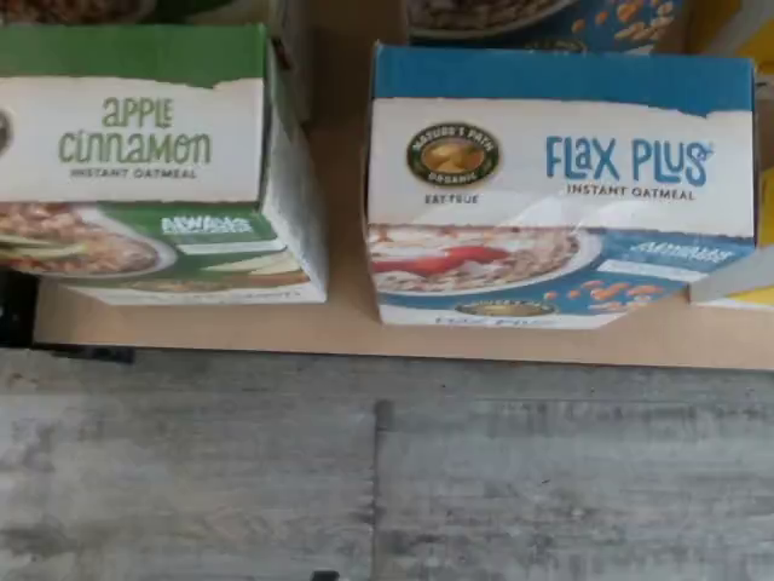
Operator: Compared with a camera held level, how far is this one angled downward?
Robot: 85 deg.
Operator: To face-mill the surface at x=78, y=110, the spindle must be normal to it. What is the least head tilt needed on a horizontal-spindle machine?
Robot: 84 deg.
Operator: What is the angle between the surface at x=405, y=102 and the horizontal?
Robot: 8 deg.
